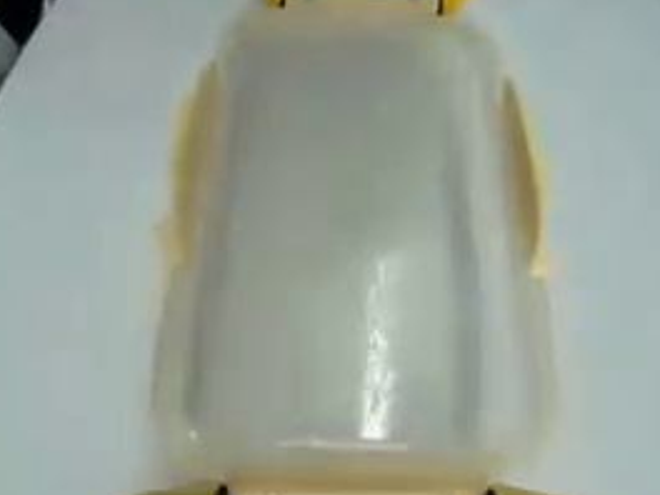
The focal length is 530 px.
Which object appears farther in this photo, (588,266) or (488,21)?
(488,21)

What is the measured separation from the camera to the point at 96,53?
0.27 metres

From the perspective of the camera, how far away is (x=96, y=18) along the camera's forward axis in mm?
284

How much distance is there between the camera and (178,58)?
0.27 metres

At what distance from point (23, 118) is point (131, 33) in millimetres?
80

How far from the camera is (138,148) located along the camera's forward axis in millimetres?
238

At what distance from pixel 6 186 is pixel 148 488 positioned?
0.525ft

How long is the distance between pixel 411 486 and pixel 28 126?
250 millimetres

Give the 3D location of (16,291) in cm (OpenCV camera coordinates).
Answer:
(-13.7, 1.8, 20.1)

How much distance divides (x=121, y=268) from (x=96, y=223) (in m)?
0.03

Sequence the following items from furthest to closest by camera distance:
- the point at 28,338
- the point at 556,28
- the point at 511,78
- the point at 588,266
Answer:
the point at 556,28 > the point at 511,78 > the point at 588,266 > the point at 28,338

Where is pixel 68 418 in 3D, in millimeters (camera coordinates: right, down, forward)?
(-101, 65, 179)

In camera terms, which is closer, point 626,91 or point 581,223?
point 581,223

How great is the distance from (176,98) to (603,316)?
0.757 feet

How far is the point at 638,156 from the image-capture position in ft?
0.86

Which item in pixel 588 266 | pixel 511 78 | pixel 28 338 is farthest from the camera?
pixel 511 78

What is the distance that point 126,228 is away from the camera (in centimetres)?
21.8

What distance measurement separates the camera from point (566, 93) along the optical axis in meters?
0.28

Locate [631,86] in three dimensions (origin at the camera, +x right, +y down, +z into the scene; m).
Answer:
(0.193, -0.105, 0.290)

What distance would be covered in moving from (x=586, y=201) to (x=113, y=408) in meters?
0.23

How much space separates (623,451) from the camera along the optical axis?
0.19 meters

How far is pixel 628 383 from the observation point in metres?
0.20

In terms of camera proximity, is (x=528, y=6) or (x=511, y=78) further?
(x=528, y=6)
